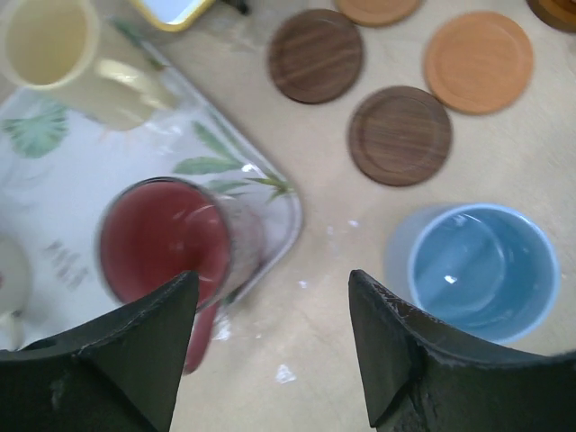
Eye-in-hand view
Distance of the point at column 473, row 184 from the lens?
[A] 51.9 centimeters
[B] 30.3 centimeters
[B] 30.3 centimeters
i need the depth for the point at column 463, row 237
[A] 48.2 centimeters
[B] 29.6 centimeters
[B] 29.6 centimeters
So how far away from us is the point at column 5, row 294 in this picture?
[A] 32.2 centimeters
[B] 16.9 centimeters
[A] 32.2 centimeters
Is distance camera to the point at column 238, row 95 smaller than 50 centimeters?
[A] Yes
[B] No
[A] Yes
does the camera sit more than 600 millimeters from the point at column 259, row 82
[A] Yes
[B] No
[B] No
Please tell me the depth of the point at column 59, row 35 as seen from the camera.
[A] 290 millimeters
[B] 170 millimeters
[A] 290 millimeters
